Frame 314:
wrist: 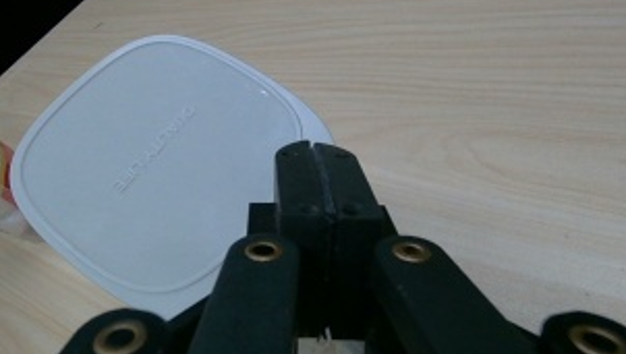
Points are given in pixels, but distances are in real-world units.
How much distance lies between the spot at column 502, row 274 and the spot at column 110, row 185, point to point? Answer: About 166 mm.
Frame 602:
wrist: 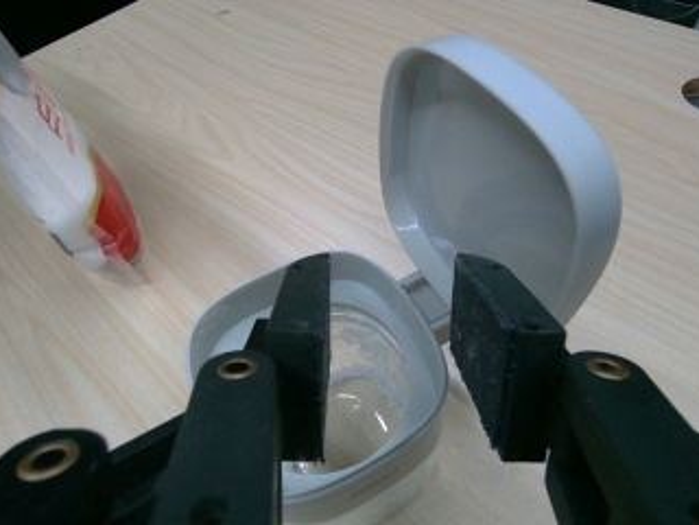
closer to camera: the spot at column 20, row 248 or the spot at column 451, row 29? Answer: The spot at column 20, row 248 is closer.
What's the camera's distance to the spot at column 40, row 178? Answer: Around 227 mm.
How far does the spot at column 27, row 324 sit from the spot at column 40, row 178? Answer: I get 109 mm.
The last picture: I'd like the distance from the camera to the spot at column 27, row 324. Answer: 286 mm.
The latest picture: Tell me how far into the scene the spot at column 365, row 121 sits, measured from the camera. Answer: It's 371 mm away.
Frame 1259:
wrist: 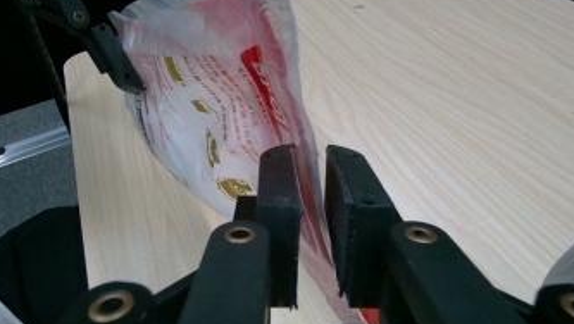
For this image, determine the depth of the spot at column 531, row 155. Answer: Depth: 312 mm.
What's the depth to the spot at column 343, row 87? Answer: About 387 mm from the camera.
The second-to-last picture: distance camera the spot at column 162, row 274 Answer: That's 299 mm.
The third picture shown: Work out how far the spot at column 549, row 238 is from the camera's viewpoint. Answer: 266 mm or so.
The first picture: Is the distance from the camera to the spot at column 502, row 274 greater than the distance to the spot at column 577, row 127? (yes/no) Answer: no
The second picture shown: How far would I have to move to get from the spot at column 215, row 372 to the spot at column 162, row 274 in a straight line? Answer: I'd say 251 mm.
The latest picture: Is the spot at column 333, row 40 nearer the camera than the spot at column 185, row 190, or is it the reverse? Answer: The spot at column 185, row 190 is nearer the lens.
